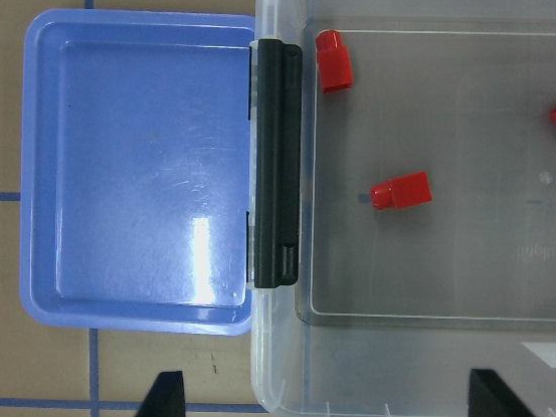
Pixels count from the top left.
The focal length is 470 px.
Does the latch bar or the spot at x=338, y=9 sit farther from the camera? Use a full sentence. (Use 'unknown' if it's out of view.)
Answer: Depth comparison of the latch bar and the spot at x=338, y=9: the farther is the spot at x=338, y=9.
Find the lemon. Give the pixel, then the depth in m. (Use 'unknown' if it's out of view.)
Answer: unknown
